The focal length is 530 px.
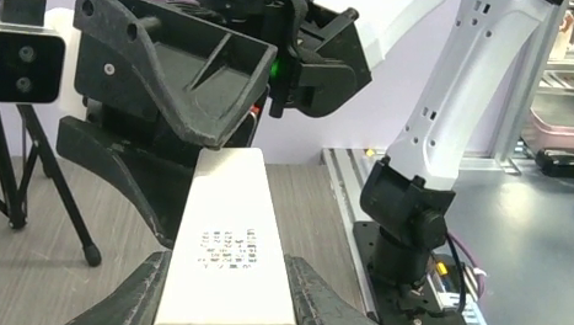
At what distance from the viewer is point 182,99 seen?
0.215 m

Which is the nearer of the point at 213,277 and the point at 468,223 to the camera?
the point at 213,277

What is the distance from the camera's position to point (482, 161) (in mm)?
911

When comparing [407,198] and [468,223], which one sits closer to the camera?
[407,198]

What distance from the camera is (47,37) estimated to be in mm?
285

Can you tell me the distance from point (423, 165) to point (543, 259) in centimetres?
28.3

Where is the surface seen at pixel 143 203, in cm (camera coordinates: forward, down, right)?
(22.9, 1.8, -6.4)

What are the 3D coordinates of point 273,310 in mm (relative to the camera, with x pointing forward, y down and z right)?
(106, 30, -3)

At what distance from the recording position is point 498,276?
664 mm

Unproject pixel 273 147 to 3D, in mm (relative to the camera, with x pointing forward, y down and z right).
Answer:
(883, -24, -24)

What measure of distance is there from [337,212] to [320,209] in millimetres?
24

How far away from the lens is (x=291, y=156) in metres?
0.900

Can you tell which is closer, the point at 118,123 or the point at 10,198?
the point at 118,123

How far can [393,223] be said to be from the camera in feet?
1.832

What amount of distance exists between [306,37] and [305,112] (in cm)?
5.2

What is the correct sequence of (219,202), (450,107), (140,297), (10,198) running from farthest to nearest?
(10,198), (450,107), (219,202), (140,297)

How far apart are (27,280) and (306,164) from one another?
483 millimetres

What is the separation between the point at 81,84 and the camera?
0.275 meters

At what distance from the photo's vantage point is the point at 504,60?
505 mm

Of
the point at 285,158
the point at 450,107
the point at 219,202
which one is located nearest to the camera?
the point at 219,202

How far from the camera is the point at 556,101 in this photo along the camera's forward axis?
1066 mm

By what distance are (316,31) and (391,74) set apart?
1.618 feet

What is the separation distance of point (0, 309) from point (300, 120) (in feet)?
1.713
